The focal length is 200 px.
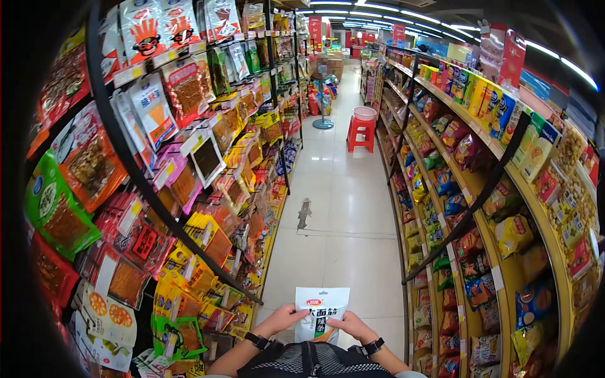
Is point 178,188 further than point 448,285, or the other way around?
point 448,285

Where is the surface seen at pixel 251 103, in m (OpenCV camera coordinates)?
(-0.466, -0.610, 1.200)

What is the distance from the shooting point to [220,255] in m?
0.792

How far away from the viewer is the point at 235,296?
0.904m

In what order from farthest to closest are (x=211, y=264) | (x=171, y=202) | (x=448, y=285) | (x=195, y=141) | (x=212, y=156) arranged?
(x=448, y=285) > (x=212, y=156) > (x=211, y=264) > (x=171, y=202) > (x=195, y=141)

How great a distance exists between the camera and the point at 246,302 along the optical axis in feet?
3.746

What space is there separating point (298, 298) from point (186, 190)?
58.8cm

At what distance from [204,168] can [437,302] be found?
1.440 m

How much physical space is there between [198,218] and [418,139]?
5.264 feet

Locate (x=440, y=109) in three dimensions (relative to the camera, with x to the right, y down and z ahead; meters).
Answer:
(0.859, -0.564, 1.071)

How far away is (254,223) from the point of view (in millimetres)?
1244

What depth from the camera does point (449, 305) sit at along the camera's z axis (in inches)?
30.32

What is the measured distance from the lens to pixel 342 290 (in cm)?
46.7

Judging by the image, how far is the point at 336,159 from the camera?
2675mm

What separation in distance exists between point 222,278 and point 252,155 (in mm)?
789

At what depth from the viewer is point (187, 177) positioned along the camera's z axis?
0.653 meters

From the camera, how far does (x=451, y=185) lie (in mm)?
1024

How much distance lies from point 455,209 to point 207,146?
1.326m

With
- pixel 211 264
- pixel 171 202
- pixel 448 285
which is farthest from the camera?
pixel 448 285

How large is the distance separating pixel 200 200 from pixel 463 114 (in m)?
1.415

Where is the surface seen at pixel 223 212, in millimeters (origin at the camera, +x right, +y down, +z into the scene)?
(-453, 107, 846)

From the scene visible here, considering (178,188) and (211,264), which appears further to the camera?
(211,264)
